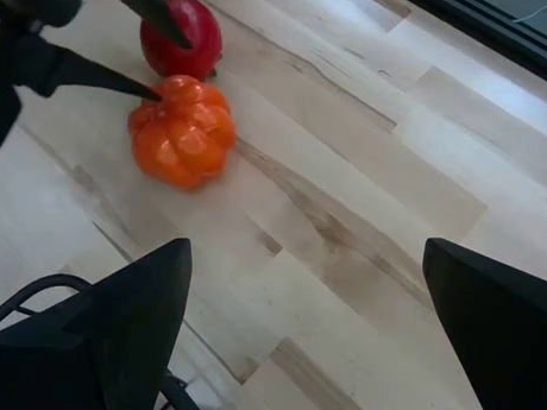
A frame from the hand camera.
Give the sideways direction in the photo in which the red fruit seen at <173, 60> must be moved to align with the gripper. Answer in JSON. -> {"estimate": "right"}
Would moving the orange pumpkin left or right bring it to the horizontal centre of the image? Answer in JSON. -> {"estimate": "right"}
Which vertical direction in the frame gets the orange pumpkin over to the red fruit seen at <173, 60>? Answer in JSON. -> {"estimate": "up"}
